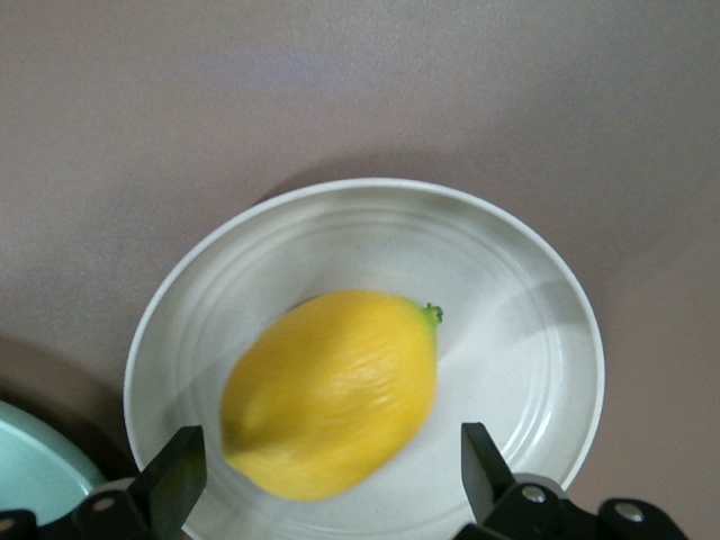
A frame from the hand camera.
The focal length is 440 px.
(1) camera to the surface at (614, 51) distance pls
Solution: about 16.8 centimeters
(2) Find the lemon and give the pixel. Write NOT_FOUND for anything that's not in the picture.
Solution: (333, 394)
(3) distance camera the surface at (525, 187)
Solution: about 18.3 centimeters
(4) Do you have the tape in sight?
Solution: no
